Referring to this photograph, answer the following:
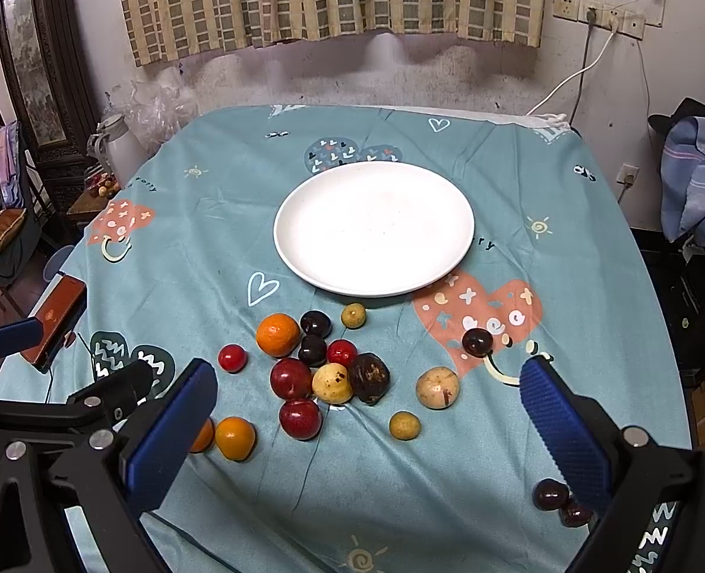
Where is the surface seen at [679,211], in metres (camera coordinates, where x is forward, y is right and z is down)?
(0.692, 0.901, -0.185)

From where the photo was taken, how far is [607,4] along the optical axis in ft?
2.18

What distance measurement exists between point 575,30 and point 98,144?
61.76 inches

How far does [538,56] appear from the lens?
89.0cm

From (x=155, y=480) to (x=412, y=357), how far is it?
1.043 ft

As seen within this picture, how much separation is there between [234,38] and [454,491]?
1.25 m

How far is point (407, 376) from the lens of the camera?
35.7cm

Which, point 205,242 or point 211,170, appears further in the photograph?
point 211,170

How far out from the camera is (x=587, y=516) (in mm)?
218

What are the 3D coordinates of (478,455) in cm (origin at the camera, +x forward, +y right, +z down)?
(29.2, 11.1, 15.5)

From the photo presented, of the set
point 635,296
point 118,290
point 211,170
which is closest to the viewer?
point 635,296

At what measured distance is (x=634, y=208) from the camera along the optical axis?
1209 mm

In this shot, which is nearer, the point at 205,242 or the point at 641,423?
the point at 641,423

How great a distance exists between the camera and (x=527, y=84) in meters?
0.98

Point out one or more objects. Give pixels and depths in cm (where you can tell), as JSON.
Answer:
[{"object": "white empty plate", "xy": [375, 237], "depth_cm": 47.7}, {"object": "brown phone-like case", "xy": [53, 312]}]

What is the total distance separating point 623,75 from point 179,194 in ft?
4.46

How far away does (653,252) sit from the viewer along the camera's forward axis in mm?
1194

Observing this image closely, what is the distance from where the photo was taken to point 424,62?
1.02 metres
